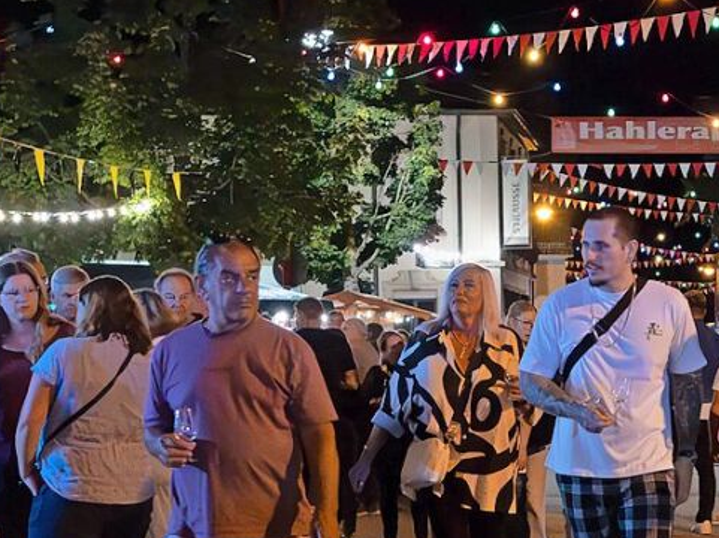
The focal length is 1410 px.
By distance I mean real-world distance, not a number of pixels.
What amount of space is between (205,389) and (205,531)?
0.48 metres

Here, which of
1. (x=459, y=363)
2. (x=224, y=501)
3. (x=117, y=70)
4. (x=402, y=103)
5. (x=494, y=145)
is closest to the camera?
(x=224, y=501)

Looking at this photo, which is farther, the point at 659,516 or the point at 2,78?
the point at 2,78

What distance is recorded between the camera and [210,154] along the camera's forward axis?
2367cm

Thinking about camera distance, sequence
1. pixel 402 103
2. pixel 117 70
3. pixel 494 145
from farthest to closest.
pixel 494 145
pixel 402 103
pixel 117 70

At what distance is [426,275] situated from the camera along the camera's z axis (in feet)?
125

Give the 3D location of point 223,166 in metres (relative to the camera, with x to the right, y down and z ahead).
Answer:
(-2.27, -1.72, 23.95)

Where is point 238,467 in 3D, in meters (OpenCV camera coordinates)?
(-0.41, 0.68, 4.86)

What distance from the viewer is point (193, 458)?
4870 mm

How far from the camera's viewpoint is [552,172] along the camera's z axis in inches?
1284

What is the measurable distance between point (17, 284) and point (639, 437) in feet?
9.69

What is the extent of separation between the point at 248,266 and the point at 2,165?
20688 mm

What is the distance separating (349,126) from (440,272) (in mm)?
11469

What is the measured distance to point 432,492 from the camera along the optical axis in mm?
6277

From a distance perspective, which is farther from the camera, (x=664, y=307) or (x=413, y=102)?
(x=413, y=102)

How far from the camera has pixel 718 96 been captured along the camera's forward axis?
174ft

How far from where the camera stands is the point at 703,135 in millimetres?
26664

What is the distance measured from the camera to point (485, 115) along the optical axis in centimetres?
3775

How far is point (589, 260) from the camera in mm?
5656

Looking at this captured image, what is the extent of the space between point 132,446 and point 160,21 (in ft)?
58.9

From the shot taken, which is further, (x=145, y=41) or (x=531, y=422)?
(x=145, y=41)

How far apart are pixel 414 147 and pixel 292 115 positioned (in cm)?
835

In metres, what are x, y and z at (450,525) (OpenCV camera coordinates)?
(0.41, 1.14, 6.24)
